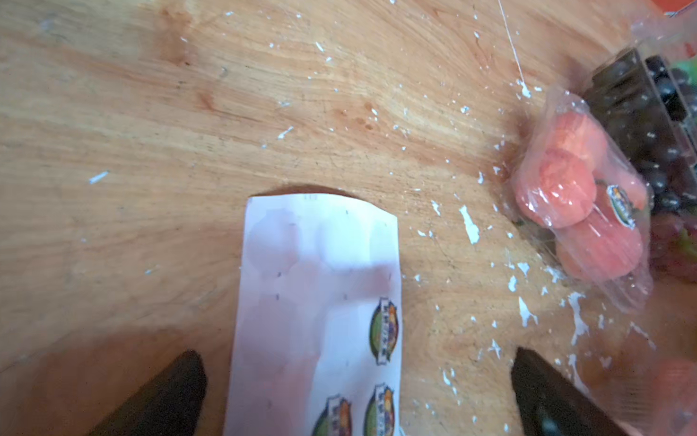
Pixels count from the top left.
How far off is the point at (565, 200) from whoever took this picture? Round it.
About 16 cm.
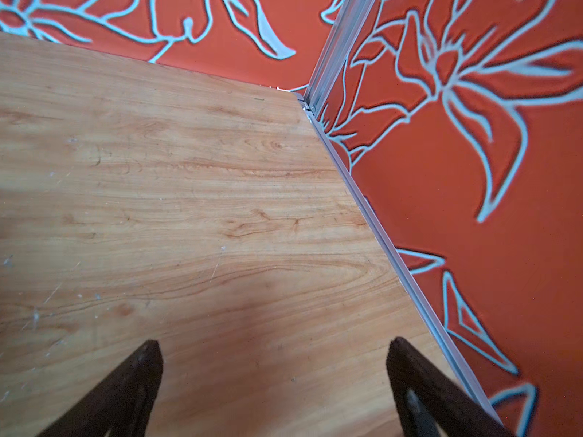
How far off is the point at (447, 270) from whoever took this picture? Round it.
About 31 cm.
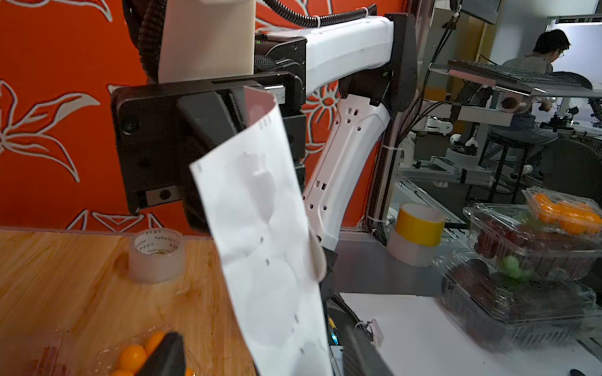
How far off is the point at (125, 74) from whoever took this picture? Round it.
About 65 cm.
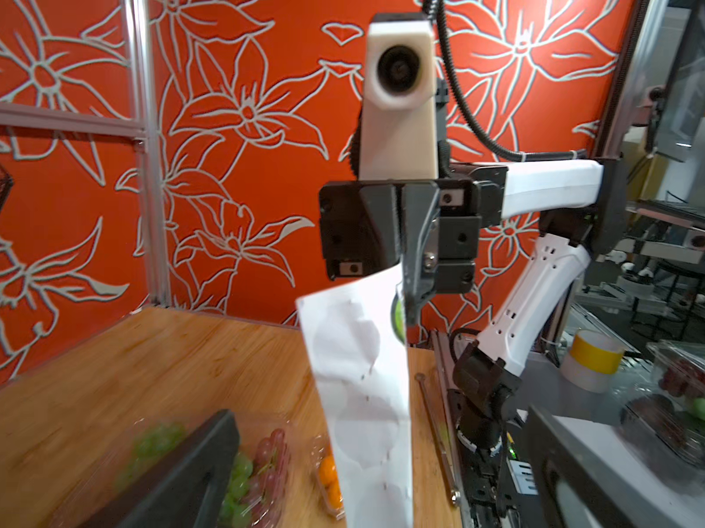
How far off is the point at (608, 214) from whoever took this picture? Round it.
About 37 cm.
